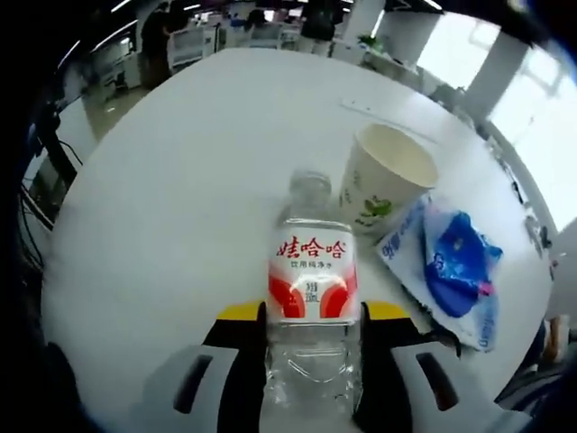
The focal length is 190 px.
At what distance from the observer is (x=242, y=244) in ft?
0.479

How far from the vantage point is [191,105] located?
23.5cm

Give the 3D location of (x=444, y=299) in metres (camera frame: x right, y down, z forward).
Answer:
(0.138, 0.078, 0.146)

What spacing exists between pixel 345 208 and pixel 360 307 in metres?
0.090

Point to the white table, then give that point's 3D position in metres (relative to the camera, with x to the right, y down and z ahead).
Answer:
(181, 180), at (-0.129, -0.042, 0.162)

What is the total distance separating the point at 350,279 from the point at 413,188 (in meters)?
0.072

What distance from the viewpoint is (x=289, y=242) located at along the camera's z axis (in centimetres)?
9.7

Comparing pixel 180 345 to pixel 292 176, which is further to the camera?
pixel 292 176

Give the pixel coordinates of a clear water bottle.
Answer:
(311, 271)

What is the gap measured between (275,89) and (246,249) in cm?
32.3

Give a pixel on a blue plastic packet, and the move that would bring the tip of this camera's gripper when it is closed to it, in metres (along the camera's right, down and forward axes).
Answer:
[453,269], offset (0.159, 0.000, 0.032)

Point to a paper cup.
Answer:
(386, 183)

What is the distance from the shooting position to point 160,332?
0.093 meters

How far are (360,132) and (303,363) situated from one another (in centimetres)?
15.1

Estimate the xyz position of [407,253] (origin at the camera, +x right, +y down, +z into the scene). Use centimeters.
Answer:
(9.6, 3.0, 16.5)

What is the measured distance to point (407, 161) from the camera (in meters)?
0.142

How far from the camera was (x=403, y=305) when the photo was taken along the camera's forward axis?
5.77 inches

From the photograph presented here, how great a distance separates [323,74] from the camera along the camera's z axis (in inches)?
16.86

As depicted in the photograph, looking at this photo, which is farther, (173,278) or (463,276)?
(463,276)

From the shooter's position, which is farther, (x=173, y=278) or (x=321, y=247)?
(x=173, y=278)

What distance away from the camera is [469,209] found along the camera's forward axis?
0.261m
